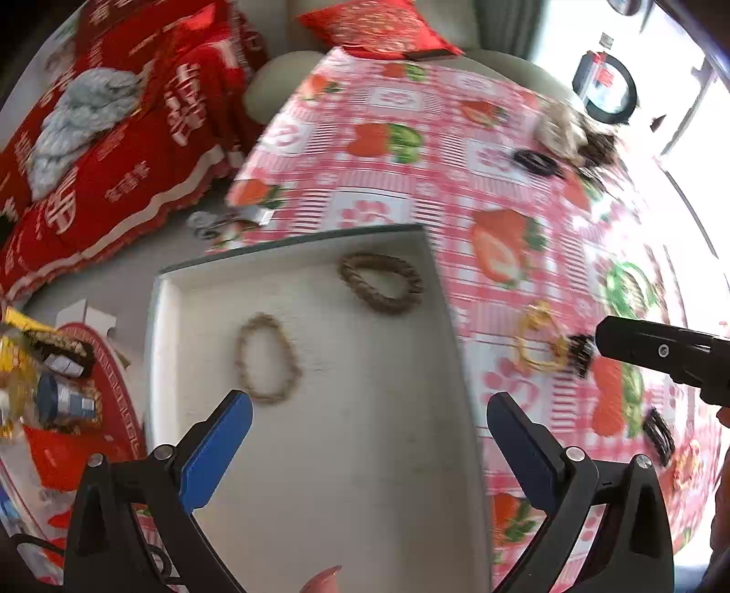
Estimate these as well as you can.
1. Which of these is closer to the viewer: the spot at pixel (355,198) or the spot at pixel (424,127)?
Weighing the spot at pixel (355,198) against the spot at pixel (424,127) for camera distance, the nearer is the spot at pixel (355,198).
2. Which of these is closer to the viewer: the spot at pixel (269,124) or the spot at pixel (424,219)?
Weighing the spot at pixel (269,124) against the spot at pixel (424,219) for camera distance, the nearer is the spot at pixel (424,219).
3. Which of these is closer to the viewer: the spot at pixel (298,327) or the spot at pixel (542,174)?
Weighing the spot at pixel (298,327) against the spot at pixel (542,174) for camera distance, the nearer is the spot at pixel (298,327).
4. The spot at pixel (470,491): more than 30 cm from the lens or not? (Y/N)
N
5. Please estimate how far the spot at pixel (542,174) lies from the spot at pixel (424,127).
As the crow flies, the spot at pixel (542,174) to the spot at pixel (424,127) is 15.6 cm.
